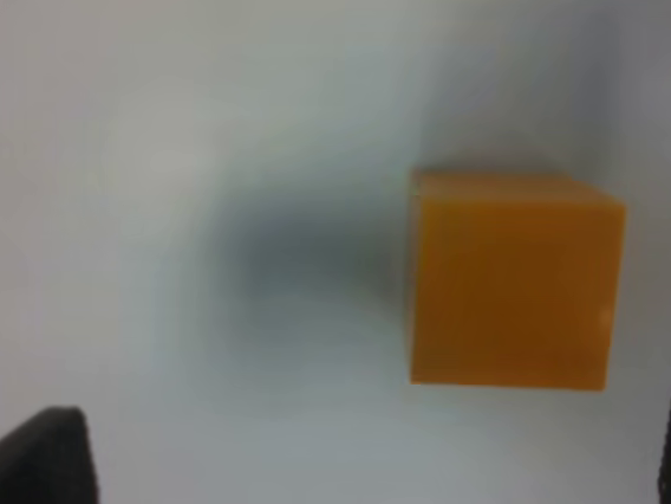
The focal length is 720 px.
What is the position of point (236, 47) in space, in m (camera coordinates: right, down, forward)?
(-0.024, -0.050, 0.179)

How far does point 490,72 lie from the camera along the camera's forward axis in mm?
179

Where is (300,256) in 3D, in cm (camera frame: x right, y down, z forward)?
(-0.9, 0.1, 18.9)

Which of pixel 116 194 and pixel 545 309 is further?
pixel 116 194

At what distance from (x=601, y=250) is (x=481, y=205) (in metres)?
0.026

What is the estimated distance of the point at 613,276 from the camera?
146 mm

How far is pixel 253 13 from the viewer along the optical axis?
7.00 inches

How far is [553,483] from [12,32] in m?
0.183

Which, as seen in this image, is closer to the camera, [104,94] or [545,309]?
[545,309]

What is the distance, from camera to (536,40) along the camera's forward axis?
0.177 meters

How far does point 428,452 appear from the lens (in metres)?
0.198

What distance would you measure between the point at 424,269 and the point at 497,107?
58 millimetres

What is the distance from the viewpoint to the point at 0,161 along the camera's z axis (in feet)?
0.610

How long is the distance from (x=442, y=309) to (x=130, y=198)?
0.290 feet

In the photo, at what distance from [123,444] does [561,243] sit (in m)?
0.129

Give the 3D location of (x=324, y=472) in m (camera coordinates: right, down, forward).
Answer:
(-0.003, 0.061, 0.200)

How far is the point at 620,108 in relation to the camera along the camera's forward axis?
0.590 feet

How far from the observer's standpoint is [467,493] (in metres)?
0.200

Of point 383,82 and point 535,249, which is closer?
point 535,249

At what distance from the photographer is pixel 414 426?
0.197 m

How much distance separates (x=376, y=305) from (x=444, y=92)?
5.8 centimetres
